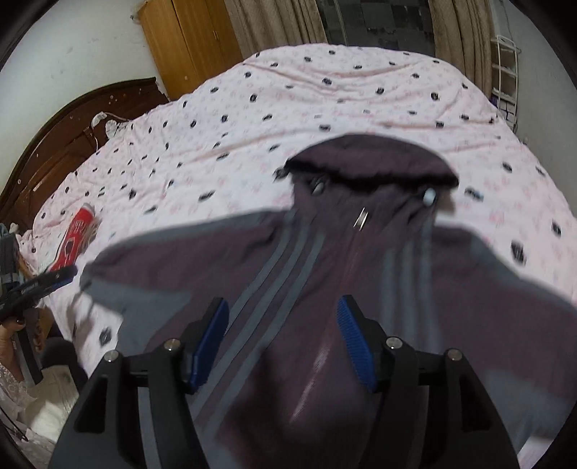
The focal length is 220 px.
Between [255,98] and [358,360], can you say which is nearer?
[358,360]

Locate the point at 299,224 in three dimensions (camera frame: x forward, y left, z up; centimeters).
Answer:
(22.9, -1.8, 1.9)

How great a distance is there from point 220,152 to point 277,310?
43.4 cm

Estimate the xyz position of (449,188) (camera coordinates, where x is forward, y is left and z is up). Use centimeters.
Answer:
(19.2, -18.8, 6.1)

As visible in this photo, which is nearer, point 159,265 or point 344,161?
point 159,265

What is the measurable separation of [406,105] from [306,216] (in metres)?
0.546

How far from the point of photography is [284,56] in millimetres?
597

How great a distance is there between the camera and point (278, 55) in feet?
1.985

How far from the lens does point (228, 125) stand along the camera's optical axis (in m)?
0.665

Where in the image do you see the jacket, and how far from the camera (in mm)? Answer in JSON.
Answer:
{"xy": [325, 260], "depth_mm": 210}

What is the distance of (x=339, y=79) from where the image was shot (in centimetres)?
56.9

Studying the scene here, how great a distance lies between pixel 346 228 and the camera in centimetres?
22.4

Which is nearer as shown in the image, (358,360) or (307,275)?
(358,360)

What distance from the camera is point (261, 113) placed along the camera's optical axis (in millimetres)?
645

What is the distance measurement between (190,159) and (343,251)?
1.596 feet

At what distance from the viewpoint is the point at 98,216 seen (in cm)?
47.5

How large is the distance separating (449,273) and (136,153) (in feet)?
3.685

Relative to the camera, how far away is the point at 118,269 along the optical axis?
0.254m
